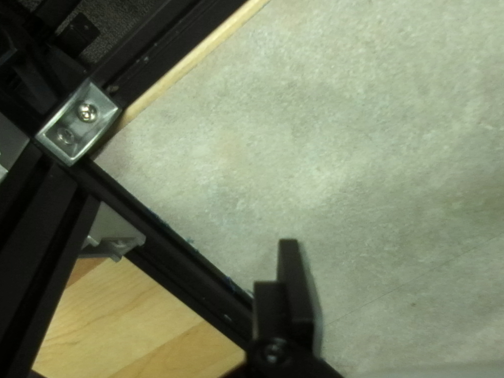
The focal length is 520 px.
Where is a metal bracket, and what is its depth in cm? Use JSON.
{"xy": [85, 115], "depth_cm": 23.0}
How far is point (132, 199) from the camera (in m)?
0.260
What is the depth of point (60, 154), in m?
0.227
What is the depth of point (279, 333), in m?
0.114
